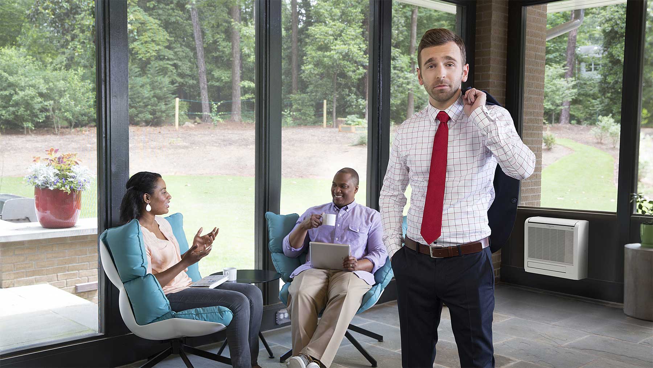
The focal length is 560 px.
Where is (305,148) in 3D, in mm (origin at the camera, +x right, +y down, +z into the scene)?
(-172, -296, 4617)

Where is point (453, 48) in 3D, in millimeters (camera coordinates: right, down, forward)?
(461, -489, 2029)

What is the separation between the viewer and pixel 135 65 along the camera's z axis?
3.65 meters

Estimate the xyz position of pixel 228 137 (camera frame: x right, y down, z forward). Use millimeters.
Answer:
(-727, -348, 4164)

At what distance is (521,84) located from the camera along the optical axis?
5.93 m

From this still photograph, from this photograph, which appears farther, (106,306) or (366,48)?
(366,48)

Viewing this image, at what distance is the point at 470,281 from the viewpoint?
203 cm

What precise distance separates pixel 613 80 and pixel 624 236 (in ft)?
4.88

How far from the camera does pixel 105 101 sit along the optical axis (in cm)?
349

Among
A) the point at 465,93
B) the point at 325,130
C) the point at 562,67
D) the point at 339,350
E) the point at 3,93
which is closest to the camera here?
the point at 465,93

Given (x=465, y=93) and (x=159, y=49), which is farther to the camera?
(x=159, y=49)

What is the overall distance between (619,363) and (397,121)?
2715 mm

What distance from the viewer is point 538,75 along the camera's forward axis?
5859mm

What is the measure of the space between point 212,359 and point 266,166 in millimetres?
1495

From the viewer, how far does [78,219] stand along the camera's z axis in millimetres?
3523

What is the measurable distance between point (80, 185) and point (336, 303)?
176 cm

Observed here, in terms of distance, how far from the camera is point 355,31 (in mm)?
4902

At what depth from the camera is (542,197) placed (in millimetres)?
5848

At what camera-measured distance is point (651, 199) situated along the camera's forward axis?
5.13 metres

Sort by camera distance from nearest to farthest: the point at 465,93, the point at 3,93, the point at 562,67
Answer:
1. the point at 465,93
2. the point at 3,93
3. the point at 562,67

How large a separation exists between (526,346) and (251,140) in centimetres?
254

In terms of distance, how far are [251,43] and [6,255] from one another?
7.19 feet

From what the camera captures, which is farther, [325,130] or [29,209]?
[325,130]
